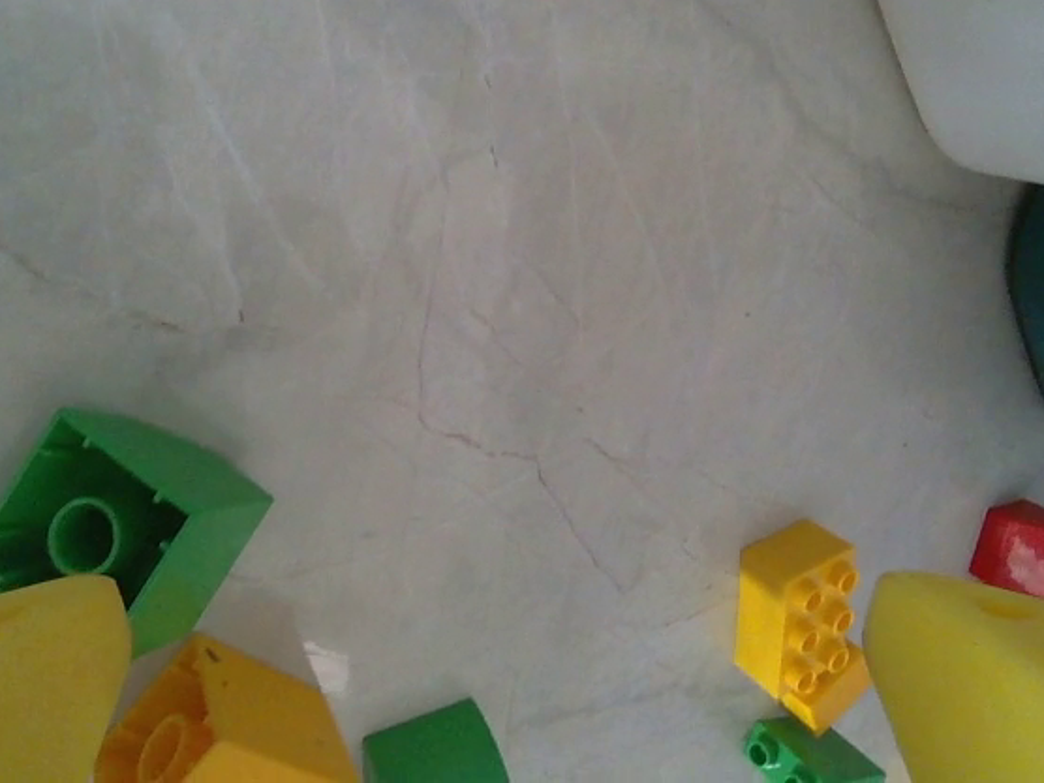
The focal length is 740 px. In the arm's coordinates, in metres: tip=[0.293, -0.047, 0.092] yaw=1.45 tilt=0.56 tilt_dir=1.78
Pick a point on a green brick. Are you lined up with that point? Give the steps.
Green brick: pixel (785, 750)
Where the gripper would land: (310, 417)
Gap right in the image: about 0.155 m
Gap up in the image: about -0.156 m
Image right, in the arm's axes = (cos(yaw), sin(yaw)) = (cos(1.45), sin(1.45)) = (0.121, 0.993)
Image up, in the arm's axes = (-sin(yaw), cos(yaw)) = (-0.993, 0.121)
Move = gap right * image right + gap up * image up = 0.155 * (0.121, 0.993) + (-0.156) * (-0.993, 0.121) = (0.174, 0.135) m
Goal = tip + move = (0.293, -0.047) + (0.174, 0.135) = (0.467, 0.088) m
Distance to move = sqrt(0.174^2 + 0.135^2) = 0.220 m
Lined up (within 0.02 m)? 0.220 >= 0.02, so no
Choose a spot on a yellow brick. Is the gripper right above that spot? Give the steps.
Yellow brick: pixel (793, 650)
Where the gripper would land: (310, 417)
Gap right in the image: about 0.143 m
Gap up in the image: about -0.104 m
Image right, in the arm's axes = (cos(yaw), sin(yaw)) = (cos(1.45), sin(1.45)) = (0.121, 0.993)
Image up, in the arm's axes = (-sin(yaw), cos(yaw)) = (-0.993, 0.121)
Move = gap right * image right + gap up * image up = 0.143 * (0.121, 0.993) + (-0.104) * (-0.993, 0.121) = (0.121, 0.129) m
Goal = tip + move = (0.293, -0.047) + (0.121, 0.129) = (0.414, 0.082) m
Distance to move = sqrt(0.121^2 + 0.129^2) = 0.177 m
Lined up (within 0.02 m)? 0.177 >= 0.02, so no
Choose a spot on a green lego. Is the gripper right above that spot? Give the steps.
Green lego: pixel (121, 500)
Where the gripper would land: (310, 417)
Gap right in the image: about -0.038 m
Gap up in the image: about -0.003 m
Image right, in the arm's axes = (cos(yaw), sin(yaw)) = (cos(1.45), sin(1.45)) = (0.121, 0.993)
Image up, in the arm's axes = (-sin(yaw), cos(yaw)) = (-0.993, 0.121)
Move = gap right * image right + gap up * image up = -0.038 * (0.121, 0.993) + (-0.003) * (-0.993, 0.121) = (-0.002, -0.038) m
Goal = tip + move = (0.293, -0.047) + (-0.002, -0.038) = (0.291, -0.085) m
Distance to move = sqrt((-0.002)^2 + (-0.038)^2) = 0.038 m
Lined up (within 0.02 m)? 0.038 >= 0.02, so no
